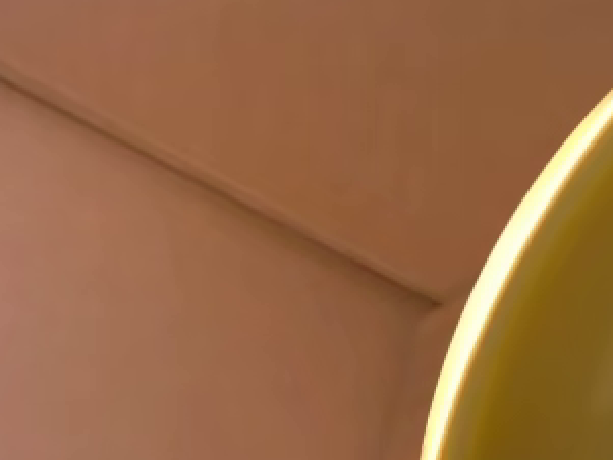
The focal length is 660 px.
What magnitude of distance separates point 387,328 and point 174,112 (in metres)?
0.392

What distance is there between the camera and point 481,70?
21.87 inches

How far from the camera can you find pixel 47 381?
0.740 m

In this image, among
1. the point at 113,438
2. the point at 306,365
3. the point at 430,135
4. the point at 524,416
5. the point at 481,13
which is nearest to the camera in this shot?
the point at 524,416

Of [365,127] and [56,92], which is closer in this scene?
[365,127]

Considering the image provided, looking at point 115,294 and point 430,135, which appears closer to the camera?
point 430,135

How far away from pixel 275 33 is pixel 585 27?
270mm

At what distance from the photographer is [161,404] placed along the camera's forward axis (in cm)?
76.7

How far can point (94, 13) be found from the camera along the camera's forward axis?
2.241 feet

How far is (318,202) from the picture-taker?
80.9 centimetres

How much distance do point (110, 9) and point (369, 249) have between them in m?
0.394

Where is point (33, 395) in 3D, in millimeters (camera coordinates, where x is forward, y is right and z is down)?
(731, -279, 174)

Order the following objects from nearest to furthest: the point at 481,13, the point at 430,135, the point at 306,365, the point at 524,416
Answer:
the point at 524,416 → the point at 481,13 → the point at 430,135 → the point at 306,365

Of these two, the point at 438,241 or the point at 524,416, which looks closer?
the point at 524,416

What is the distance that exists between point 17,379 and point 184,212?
0.267m

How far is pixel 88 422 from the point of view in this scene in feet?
2.415

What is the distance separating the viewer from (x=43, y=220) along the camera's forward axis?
810 mm

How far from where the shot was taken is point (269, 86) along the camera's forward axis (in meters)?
0.675

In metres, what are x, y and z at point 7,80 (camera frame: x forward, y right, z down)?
(0.852, -0.341, -0.172)

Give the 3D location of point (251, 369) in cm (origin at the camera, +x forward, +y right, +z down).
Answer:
(81.7, -6.4, 17.0)

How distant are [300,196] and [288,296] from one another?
0.140 metres

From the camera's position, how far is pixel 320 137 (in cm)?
70.9

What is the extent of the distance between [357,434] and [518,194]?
0.375 metres
